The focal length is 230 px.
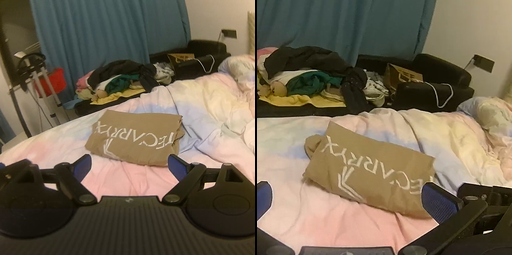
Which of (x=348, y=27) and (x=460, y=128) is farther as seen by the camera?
(x=348, y=27)

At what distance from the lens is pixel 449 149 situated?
65.5 centimetres

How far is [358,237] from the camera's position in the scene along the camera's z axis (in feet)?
1.18

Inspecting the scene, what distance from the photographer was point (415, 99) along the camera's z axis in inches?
50.51

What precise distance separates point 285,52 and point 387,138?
79.8 centimetres

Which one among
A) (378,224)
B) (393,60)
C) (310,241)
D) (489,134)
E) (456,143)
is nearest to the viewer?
(310,241)

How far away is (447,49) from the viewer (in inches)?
71.46

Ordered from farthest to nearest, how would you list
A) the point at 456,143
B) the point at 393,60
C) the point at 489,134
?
the point at 393,60 > the point at 489,134 > the point at 456,143

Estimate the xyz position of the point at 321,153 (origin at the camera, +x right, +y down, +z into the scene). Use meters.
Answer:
(-0.122, 0.051, 0.444)

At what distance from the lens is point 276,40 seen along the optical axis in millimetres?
1336

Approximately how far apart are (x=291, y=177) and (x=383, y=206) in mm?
190

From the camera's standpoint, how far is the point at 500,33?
4.501 ft

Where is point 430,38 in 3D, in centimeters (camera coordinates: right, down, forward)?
(42.5, -77.9, 195.2)

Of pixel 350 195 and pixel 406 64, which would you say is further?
pixel 406 64

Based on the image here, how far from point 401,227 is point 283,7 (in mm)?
1422

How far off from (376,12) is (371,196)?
60.81 inches

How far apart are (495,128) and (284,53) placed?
3.423 ft

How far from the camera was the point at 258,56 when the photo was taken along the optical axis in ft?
3.69

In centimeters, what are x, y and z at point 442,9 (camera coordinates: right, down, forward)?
(52.1, -97.9, 176.2)

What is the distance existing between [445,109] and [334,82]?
67.5cm

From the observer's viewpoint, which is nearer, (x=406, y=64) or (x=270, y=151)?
(x=270, y=151)

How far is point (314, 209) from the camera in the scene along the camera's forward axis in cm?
38.6

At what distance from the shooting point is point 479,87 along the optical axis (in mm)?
1617
